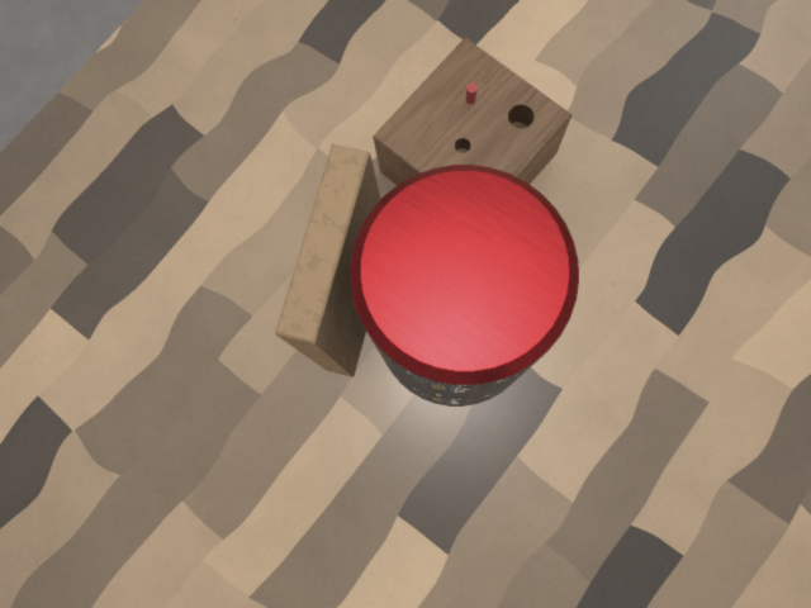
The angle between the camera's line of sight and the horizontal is 77 deg.
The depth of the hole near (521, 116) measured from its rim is 1.6 cm.
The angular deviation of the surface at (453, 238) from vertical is 90 deg.
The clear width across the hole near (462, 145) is 0.7 cm.
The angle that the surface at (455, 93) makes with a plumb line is 90 deg.
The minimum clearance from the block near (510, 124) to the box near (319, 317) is 2.5 cm.
